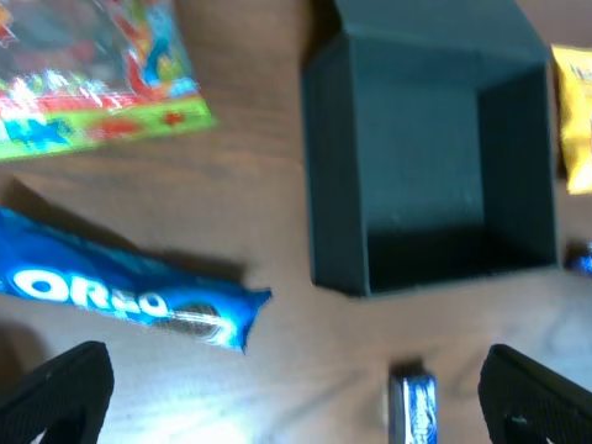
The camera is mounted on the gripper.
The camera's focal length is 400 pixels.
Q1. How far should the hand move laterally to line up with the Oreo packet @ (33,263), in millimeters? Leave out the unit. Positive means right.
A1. -148

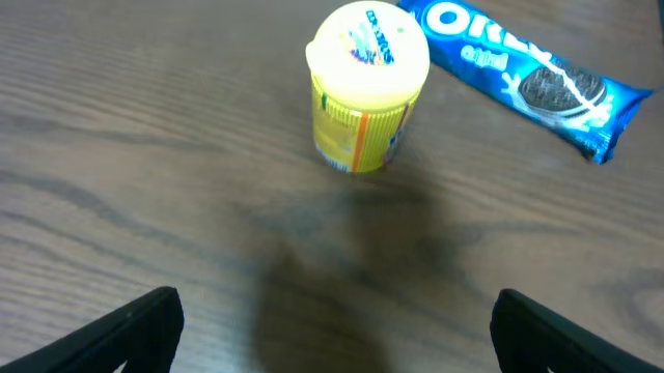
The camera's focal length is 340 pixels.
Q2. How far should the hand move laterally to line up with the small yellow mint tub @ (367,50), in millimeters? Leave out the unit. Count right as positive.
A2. 15

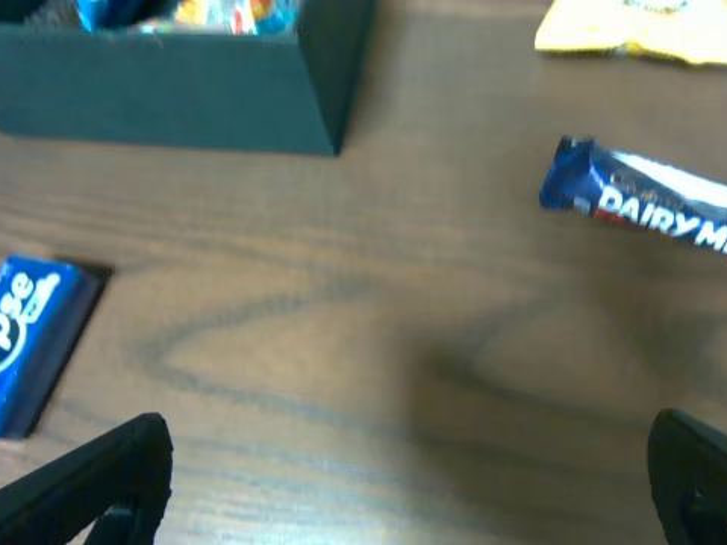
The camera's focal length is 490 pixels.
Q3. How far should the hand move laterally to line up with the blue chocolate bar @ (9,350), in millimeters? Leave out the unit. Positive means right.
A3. -166

